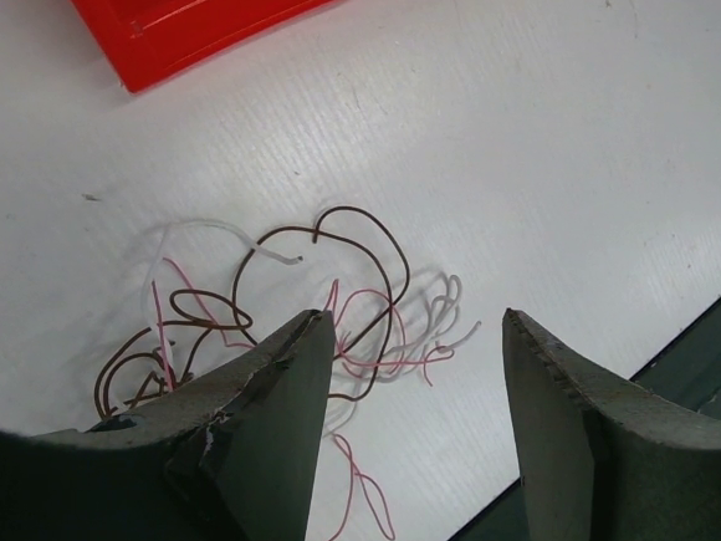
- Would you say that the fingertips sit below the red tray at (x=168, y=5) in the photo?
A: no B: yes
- B
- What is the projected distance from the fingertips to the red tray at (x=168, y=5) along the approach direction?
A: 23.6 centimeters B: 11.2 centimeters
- B
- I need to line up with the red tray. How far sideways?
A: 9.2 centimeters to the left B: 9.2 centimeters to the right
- A
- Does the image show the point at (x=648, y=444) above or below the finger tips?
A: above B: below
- B
